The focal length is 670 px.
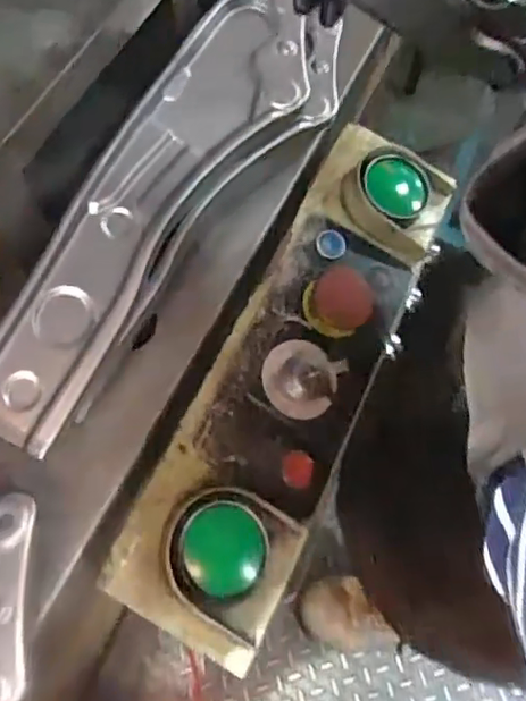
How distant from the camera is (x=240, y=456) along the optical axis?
609mm

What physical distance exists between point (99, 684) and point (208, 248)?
89.9cm

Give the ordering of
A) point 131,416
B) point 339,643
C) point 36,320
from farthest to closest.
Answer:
1. point 339,643
2. point 131,416
3. point 36,320

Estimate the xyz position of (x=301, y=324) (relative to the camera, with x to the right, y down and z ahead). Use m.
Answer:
(0.035, -0.029, 0.642)

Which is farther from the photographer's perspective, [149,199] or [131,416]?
[131,416]

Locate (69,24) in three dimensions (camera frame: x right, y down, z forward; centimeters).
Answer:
(-13.7, -23.1, 43.2)

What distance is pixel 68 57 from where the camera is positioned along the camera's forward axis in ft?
1.39

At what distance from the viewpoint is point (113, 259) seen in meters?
0.50

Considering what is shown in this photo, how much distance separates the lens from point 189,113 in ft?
1.76

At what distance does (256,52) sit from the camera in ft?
1.83

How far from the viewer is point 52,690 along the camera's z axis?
3.750ft

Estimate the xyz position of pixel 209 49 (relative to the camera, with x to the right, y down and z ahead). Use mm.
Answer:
(-46, -262, 543)

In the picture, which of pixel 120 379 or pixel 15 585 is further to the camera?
pixel 120 379

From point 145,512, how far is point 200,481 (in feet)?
0.17

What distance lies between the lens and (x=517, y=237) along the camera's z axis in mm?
331

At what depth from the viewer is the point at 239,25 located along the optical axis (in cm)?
55.3

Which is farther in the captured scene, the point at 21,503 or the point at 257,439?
the point at 257,439

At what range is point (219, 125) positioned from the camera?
1.792ft

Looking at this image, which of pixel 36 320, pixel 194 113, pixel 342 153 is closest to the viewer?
pixel 36 320

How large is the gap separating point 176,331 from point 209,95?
21.0cm

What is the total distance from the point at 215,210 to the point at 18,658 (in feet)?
1.27

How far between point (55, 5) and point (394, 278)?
0.41 meters

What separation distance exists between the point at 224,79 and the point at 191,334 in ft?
0.74
